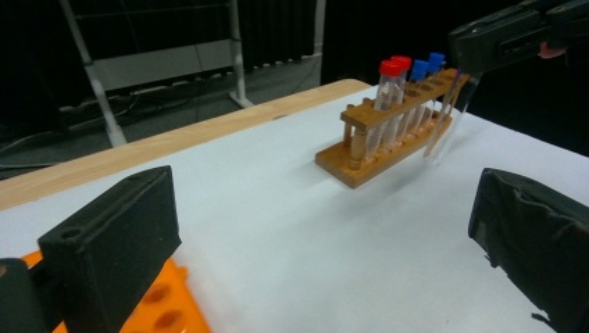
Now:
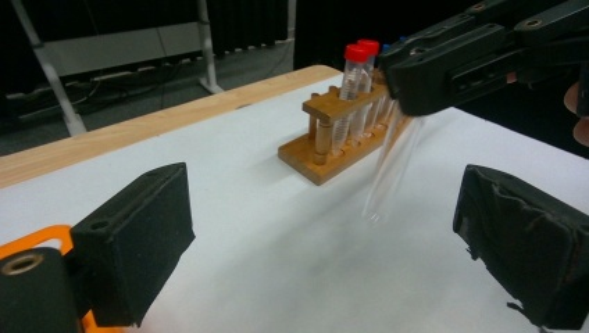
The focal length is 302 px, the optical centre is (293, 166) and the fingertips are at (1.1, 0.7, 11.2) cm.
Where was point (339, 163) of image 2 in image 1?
[372, 168]
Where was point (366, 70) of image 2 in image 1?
[398, 83]
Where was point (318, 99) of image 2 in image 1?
[354, 109]
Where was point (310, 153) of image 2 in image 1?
[346, 159]
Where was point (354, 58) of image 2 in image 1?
[388, 73]
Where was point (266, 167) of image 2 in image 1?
[303, 172]
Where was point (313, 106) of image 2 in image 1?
[350, 115]
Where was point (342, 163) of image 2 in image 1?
[375, 168]
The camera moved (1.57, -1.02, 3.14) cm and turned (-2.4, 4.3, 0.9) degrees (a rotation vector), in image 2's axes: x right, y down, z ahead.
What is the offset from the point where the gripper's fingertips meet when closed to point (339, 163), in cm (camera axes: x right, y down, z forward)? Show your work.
In image 1: (372, 168)
Lens distortion: small
Without the rotation = (372, 168) rotated by (2.4, -4.3, -0.9) degrees = (348, 154)
Disparity in x = 348 - 339 = 9 px, too small to triangulate
Estimated depth ≈ 33.4 cm
Right of the camera = (x - centre x) * depth / focal length = (339 - 293) * 33.4 / 302 = 5.1 cm
Down from the camera = (y - centre y) * depth / focal length = (163 - 166) * 33.4 / 302 = -0.3 cm
From the fingertips = (right, down, depth) - fingertips = (5.1, -0.3, 33.4) - (1.1, 0.7, 11.2) = (4.0, -1.0, 22.2) cm
Would the fingertips close on that exact spot? no
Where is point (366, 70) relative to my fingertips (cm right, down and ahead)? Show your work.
In image 1: (398, 83)
Lens distortion: small
Without the rotation = (398, 83) rotated by (2.4, -4.3, -0.9) degrees = (373, 70)
Disparity in x = 373 - 366 = 7 px, too small to triangulate
Estimated depth ≈ 30.0 cm
Right of the camera ≈ 7.2 cm
Down from the camera ≈ -9.7 cm
From the fingertips = (right, down, depth) - fingertips = (7.2, -9.7, 30.0) - (1.1, 0.7, 11.2) = (6.1, -10.4, 18.8) cm
Would the fingertips close on that exact spot? no
